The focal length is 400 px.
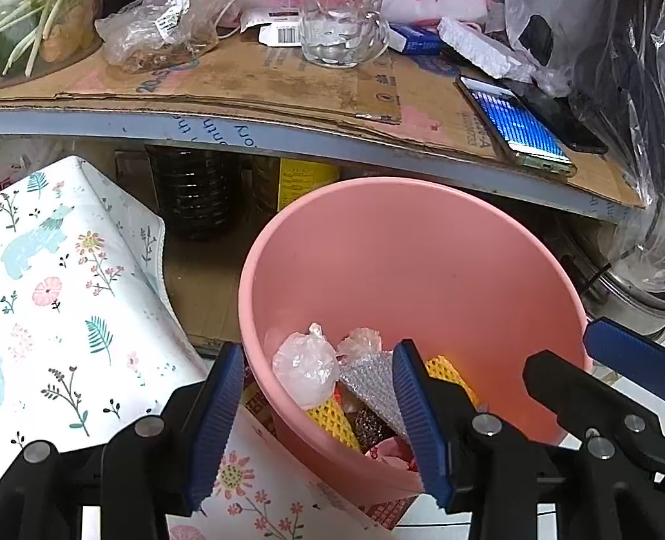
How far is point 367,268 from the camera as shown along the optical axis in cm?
33.6

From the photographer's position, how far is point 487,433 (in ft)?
0.251

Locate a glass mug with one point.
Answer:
(340, 17)

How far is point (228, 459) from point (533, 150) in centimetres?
31.2

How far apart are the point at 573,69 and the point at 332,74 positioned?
30.5 centimetres

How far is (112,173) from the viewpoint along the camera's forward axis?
21.86 inches

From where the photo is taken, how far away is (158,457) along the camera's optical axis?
7.1 cm

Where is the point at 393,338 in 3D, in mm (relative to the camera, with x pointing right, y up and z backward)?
(64, -72, -408)

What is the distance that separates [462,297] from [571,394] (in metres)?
0.236

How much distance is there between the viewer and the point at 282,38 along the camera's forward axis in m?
0.375

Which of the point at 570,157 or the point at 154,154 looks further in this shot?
the point at 154,154

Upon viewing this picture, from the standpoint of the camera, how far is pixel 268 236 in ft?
0.783

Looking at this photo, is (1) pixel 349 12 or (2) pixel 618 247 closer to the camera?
(1) pixel 349 12

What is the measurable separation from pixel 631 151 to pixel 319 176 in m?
0.460

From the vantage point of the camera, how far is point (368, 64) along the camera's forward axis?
0.381 meters

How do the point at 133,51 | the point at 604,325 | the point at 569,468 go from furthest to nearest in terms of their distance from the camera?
the point at 133,51 → the point at 604,325 → the point at 569,468

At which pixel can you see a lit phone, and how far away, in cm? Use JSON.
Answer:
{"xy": [517, 123], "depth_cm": 32.6}

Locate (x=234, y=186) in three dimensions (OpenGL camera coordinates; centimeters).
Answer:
(-17.9, 15.2, -70.1)

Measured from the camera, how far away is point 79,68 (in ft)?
1.069
